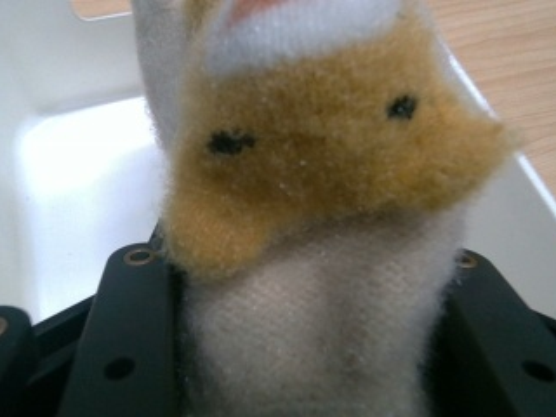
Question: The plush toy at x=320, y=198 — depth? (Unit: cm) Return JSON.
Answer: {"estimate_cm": 6.2}

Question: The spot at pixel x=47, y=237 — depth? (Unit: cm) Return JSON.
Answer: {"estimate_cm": 19.1}

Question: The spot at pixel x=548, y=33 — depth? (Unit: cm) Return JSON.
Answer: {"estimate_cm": 30.9}

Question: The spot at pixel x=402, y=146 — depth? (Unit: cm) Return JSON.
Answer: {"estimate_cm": 5.9}

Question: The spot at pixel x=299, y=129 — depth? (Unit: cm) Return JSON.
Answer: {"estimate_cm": 5.7}

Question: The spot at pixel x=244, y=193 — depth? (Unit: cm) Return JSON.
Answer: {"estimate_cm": 6.3}

